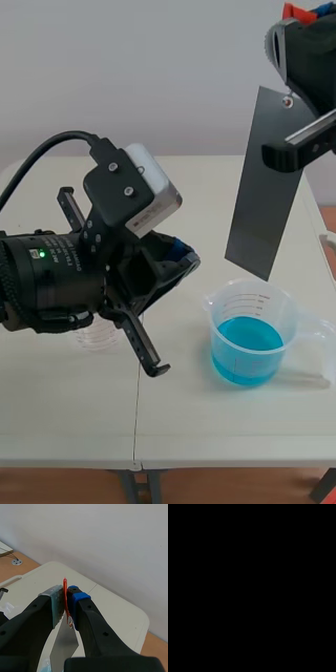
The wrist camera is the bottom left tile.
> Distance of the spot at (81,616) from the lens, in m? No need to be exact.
0.09
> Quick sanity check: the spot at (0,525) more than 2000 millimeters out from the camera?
No
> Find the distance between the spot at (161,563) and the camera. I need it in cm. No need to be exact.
59
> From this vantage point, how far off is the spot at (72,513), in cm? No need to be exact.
68
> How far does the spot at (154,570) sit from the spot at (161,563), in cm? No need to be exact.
5
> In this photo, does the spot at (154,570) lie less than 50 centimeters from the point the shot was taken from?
No
